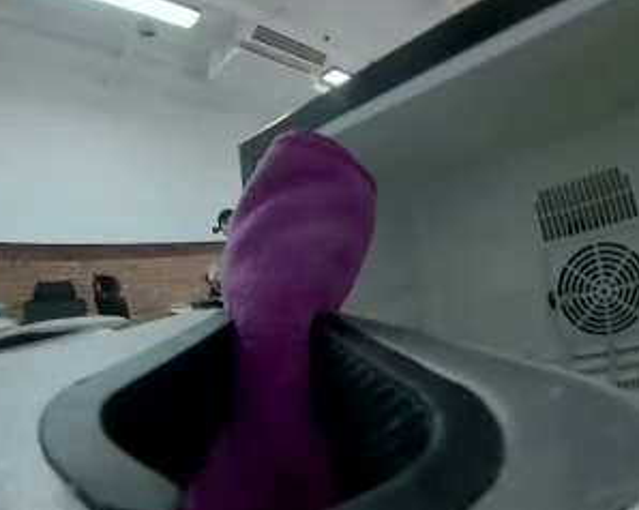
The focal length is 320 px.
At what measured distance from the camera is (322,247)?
0.377 feet

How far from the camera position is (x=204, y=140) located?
3466 mm

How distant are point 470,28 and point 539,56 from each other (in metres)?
0.036

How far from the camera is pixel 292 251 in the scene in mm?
113

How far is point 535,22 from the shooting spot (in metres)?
0.108

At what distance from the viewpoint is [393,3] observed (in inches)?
107.25

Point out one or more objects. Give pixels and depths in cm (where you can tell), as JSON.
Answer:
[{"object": "cloth", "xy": [284, 328], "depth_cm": 11.0}, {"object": "fan", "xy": [599, 290]}]

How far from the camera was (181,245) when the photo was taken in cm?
324.9

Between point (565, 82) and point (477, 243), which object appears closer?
point (565, 82)

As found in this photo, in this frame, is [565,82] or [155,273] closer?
[565,82]

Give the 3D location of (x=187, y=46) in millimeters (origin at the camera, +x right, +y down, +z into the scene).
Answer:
(-1276, -1964, 2504)

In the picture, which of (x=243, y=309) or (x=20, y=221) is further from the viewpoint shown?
(x=20, y=221)

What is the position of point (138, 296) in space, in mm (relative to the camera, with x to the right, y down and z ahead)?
(-1689, 480, 2914)

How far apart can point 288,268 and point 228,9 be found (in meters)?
3.039

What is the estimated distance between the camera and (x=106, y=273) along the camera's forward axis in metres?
2.708

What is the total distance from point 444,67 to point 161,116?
145.09 inches

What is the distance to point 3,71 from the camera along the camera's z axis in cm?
182.2

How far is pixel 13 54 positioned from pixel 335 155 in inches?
145.38
